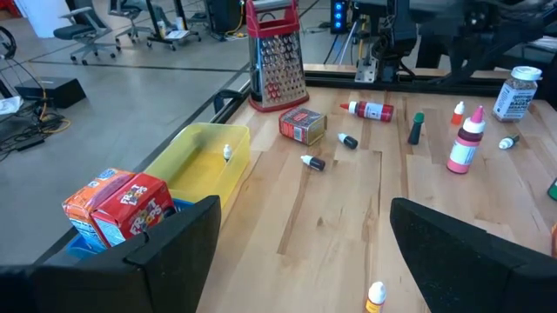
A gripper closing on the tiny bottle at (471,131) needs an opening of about 29 mm.
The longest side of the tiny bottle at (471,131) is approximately 100 mm.
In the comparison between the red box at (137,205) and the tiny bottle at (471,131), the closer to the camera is the red box.
